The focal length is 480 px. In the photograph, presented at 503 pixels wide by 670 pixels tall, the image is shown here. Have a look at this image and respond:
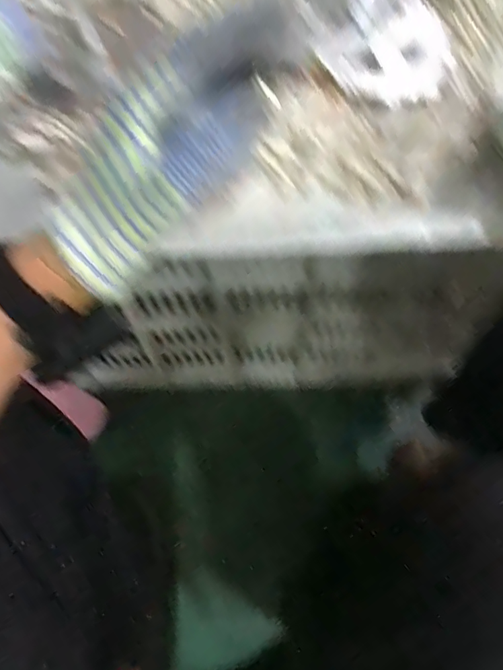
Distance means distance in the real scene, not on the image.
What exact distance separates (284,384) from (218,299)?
25.2 cm

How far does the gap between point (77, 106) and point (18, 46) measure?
6.8 cm

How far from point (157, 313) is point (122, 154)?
0.37 metres

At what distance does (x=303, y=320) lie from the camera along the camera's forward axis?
65.6 centimetres

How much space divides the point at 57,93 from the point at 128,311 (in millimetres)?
233

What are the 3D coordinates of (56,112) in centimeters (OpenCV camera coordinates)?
(-18.0, -19.9, 49.2)

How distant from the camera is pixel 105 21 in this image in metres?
0.56

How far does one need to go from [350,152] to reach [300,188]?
0.183 feet

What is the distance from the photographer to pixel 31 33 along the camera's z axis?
456 millimetres

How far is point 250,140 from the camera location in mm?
448

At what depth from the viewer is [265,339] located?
2.418 feet

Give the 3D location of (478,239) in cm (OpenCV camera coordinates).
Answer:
(19.0, -7.5, 41.9)

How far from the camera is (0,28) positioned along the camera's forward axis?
42.5 centimetres

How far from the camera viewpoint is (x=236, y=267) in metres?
0.55

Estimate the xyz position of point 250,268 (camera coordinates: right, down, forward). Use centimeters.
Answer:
(-0.1, -6.8, 56.0)

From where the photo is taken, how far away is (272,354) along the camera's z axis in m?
0.77

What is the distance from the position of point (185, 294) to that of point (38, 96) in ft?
0.73

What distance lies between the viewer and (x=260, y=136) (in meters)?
0.45
